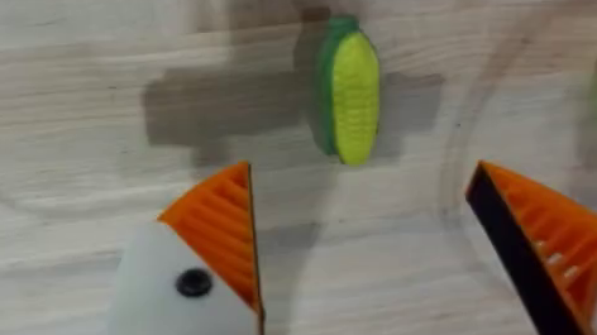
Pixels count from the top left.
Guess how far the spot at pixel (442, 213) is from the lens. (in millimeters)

approximately 338 millimeters

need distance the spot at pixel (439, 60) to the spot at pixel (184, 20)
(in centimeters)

approximately 16 centimeters

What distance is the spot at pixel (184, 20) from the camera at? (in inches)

approximately 10 inches

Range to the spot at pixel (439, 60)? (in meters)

approximately 0.30 meters

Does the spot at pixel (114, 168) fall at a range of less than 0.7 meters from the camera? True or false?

true

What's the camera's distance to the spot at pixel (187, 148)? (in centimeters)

approximately 28 centimeters

